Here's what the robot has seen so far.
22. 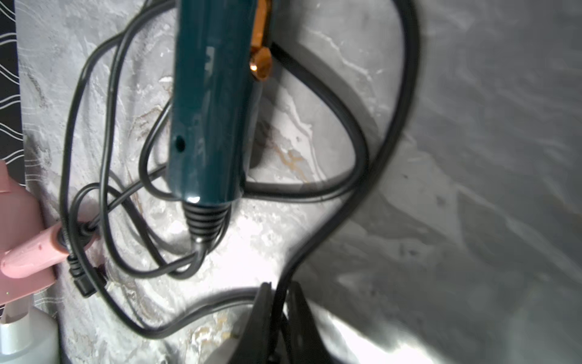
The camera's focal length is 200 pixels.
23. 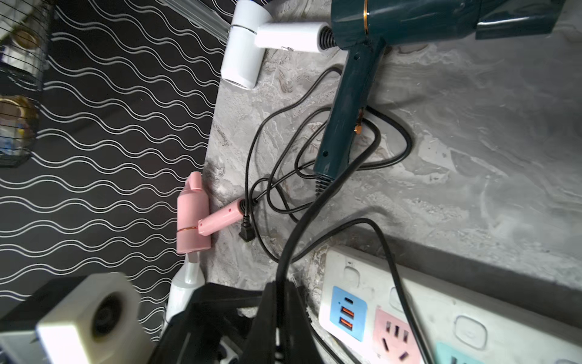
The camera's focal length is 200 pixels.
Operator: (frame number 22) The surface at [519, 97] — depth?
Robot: Depth: 6.1 cm.
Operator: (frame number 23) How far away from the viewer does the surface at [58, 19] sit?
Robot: Looks like 35.1 cm.
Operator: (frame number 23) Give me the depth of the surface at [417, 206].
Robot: 18.8 cm, roughly.
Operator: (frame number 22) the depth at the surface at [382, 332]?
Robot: Its depth is about 8.4 cm.
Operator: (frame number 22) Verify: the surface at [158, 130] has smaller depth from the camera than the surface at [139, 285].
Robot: yes
